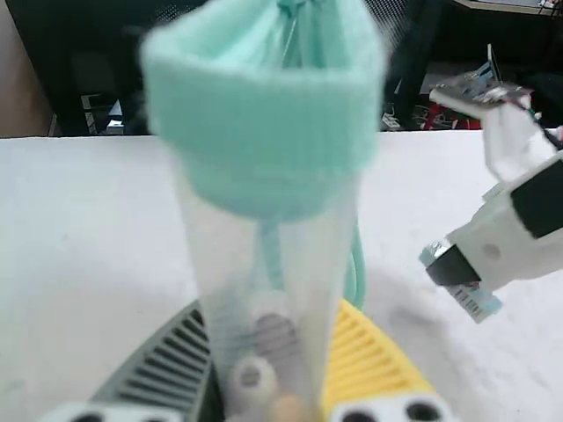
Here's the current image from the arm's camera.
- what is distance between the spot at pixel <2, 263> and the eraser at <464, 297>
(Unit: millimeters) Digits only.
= 341
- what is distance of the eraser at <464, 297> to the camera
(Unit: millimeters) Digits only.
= 263
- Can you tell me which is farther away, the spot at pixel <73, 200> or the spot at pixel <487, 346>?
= spot at pixel <73, 200>
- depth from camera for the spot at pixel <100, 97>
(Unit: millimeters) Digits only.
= 1276
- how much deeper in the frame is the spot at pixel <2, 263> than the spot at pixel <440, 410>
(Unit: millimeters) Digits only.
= 203
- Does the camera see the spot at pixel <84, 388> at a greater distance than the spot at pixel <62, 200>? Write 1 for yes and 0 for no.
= 0
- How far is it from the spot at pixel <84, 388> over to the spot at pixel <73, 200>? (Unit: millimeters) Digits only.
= 197
